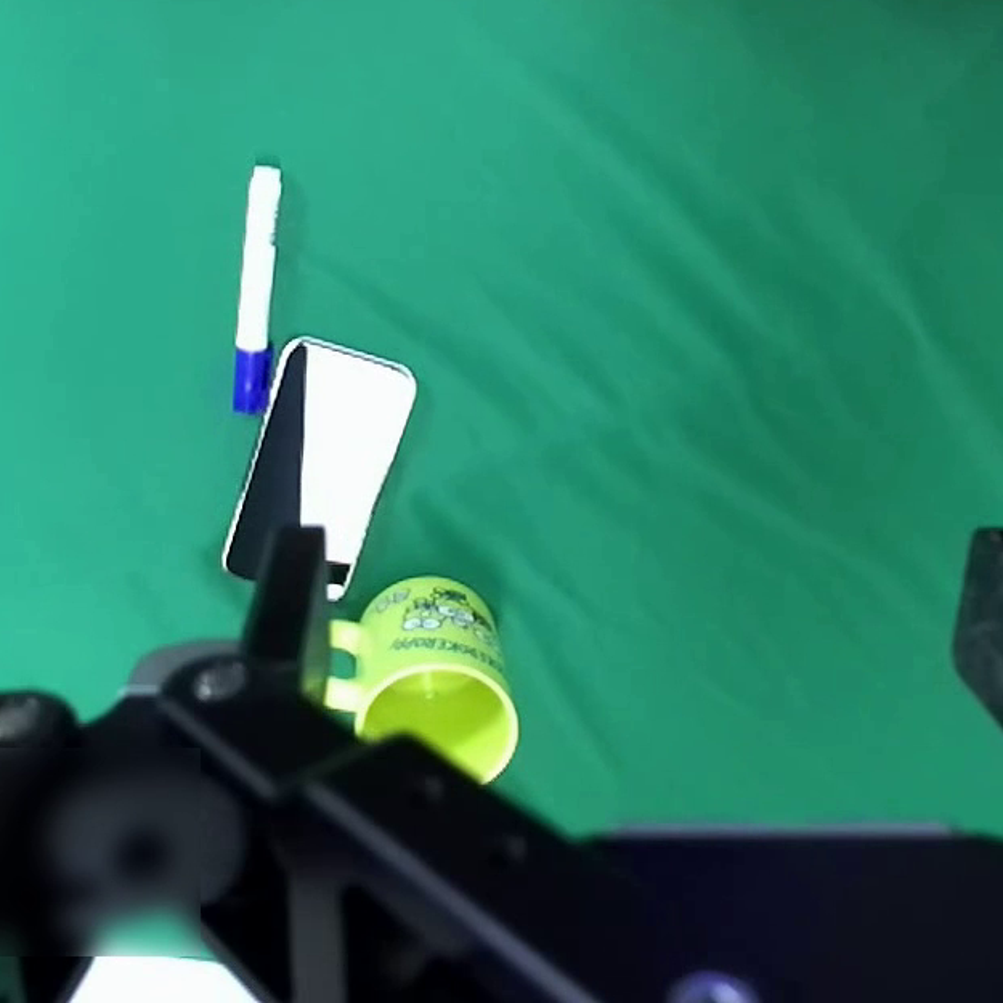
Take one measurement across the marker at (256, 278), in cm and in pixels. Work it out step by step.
Real size: about 13.1 cm
Edge pixels: (249, 412), (263, 166)
Size in the image = sqrt((263 - 249)^2 + (412 - 166)^2) = 246 px
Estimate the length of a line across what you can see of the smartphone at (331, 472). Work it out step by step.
Real size: about 7.3 cm
Edge pixels: (254, 450), (380, 487)
Size in the image = sqrt((380 - 254)^2 + (487 - 450)^2) = 131 px
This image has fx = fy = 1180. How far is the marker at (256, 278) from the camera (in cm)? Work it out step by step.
Distance = focal length * real size / size in the image = 1180 * 13.1 / 246 = 62.8 cm
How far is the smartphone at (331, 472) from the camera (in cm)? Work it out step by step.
Distance = focal length * real size / size in the image = 1180 * 7.3 / 131 = 65.8 cm
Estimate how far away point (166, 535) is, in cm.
66.9
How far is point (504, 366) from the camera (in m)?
0.645
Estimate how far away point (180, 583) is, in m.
0.681
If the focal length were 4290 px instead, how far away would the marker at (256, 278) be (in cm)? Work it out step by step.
Distance = focal length * real size / size in the image = 4290 * 13.1 / 246 = 228.5 cm
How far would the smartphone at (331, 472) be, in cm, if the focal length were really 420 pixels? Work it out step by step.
Distance = focal length * real size / size in the image = 420 * 7.3 / 131 = 23.4 cm
